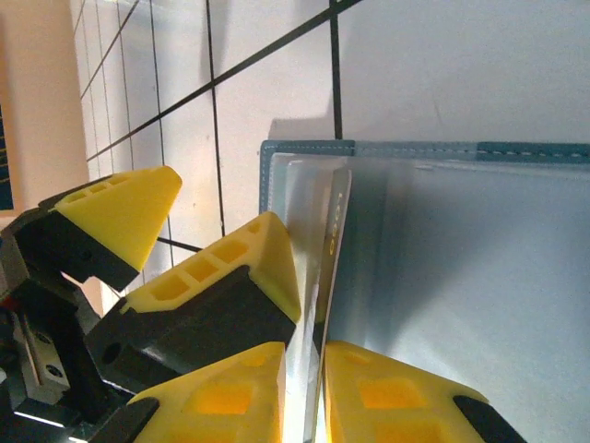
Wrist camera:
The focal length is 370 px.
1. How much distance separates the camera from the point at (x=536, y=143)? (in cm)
8.0 centimetres
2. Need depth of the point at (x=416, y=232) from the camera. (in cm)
10.8 centimetres
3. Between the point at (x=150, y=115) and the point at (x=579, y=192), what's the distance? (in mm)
304 millimetres
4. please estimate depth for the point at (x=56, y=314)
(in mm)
144 millimetres
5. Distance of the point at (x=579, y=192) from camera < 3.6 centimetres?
No
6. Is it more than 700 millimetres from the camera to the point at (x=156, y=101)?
No
